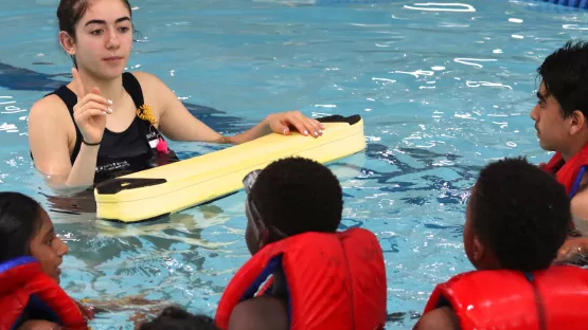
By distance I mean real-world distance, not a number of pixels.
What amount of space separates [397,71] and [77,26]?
204 inches

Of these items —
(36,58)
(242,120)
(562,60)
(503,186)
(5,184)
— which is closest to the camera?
(503,186)

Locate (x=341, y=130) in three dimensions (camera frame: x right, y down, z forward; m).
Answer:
(0.26, -0.19, 9.71)

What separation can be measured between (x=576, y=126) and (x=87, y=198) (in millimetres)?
2409

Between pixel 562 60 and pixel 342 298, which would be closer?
pixel 342 298

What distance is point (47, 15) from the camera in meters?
16.4

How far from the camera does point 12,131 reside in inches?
438

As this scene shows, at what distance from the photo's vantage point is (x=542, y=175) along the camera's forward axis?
5.08m

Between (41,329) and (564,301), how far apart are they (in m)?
1.65

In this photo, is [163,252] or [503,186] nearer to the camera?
[503,186]

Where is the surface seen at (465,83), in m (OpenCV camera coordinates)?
(1.21, -0.58, 12.60)

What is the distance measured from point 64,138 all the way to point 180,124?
1.31m

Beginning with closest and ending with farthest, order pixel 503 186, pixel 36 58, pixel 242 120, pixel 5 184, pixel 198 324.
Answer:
pixel 198 324 < pixel 503 186 < pixel 5 184 < pixel 242 120 < pixel 36 58

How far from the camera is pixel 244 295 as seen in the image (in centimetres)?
523

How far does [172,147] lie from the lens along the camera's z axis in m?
10.7

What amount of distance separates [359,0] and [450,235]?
31.9 feet

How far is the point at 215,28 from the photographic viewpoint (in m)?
15.7

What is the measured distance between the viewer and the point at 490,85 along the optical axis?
41.1 feet

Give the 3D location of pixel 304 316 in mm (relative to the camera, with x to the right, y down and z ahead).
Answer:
(31, 438, 5130)

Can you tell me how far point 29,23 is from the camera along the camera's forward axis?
15931 mm

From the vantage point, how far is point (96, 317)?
20.7 feet

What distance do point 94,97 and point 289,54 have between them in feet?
22.4

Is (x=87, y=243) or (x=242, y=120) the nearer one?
(x=87, y=243)
